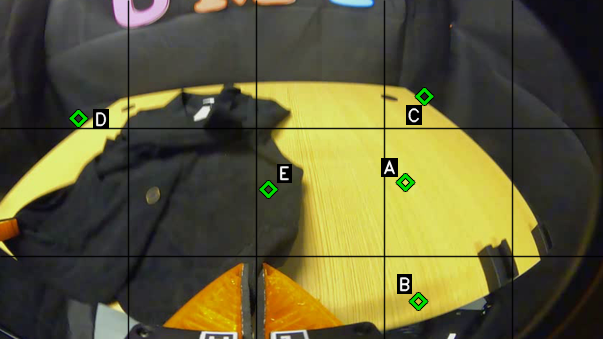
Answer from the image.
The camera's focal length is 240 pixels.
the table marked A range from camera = 0.33 m
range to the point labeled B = 0.17 m
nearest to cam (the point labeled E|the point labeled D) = The point labeled E
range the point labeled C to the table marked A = 0.77 m
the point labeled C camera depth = 0.88 m
